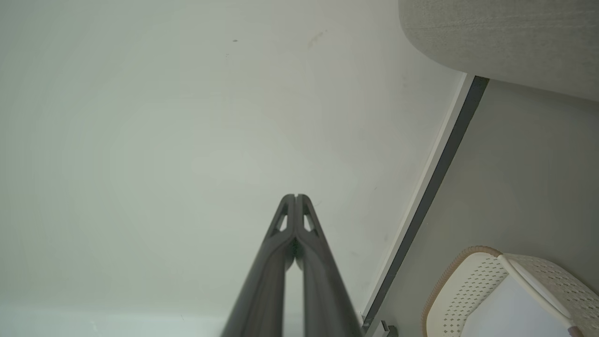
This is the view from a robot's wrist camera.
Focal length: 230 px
Which is closest to the camera between point (467, 46) and point (122, 311)?
Answer: Point (467, 46).
How far away does point (512, 96) sit from the point where this was shot?
Answer: ~480 mm.
How far does point (68, 50) lie from the point of view of this shot?
Answer: ~452 mm.
Say the depth of point (63, 214).
Answer: ~652 mm.
